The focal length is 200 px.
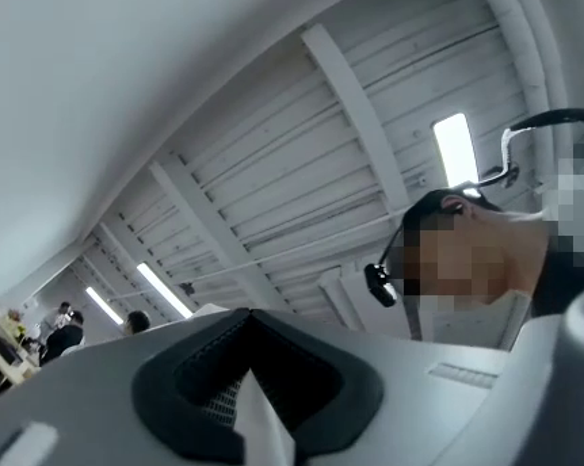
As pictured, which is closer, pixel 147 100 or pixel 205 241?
pixel 147 100

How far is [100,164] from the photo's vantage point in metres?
1.06

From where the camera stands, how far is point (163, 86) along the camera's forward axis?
0.82m

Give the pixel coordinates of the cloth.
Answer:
(267,445)

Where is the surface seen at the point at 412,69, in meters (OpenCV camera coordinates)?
(0.974, -1.171, 1.212)

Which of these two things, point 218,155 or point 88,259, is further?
point 88,259

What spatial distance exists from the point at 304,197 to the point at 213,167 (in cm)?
94.9

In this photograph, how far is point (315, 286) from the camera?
2.58 meters

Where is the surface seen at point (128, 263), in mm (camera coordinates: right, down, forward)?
(-3116, 674, 3158)

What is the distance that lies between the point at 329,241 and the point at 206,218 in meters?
1.30

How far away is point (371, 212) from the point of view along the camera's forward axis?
1.93 m

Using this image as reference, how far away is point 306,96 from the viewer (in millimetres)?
1432

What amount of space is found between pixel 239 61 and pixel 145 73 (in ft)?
2.02

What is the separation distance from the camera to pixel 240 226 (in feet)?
7.33

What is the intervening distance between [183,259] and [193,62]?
258.0 centimetres

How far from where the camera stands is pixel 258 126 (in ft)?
5.26

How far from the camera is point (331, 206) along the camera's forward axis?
195.0 cm

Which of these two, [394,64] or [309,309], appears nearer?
[394,64]
